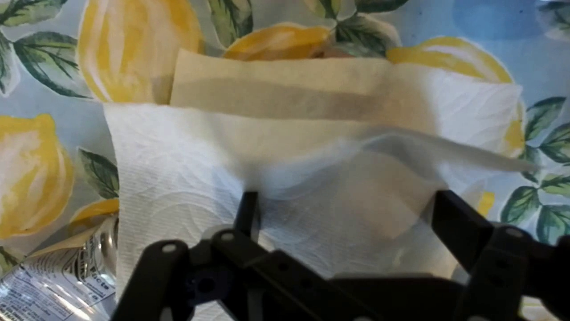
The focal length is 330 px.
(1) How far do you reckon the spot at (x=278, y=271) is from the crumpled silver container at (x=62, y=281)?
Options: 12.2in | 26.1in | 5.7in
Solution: 5.7in
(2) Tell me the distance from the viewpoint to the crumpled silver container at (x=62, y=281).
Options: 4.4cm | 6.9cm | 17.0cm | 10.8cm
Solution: 17.0cm
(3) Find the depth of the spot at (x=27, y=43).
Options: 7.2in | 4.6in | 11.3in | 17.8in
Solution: 7.2in
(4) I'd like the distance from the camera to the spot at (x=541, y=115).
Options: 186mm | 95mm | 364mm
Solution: 186mm
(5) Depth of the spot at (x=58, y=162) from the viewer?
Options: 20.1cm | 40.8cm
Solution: 20.1cm
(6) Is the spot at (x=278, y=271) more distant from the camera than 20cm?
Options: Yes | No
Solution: No
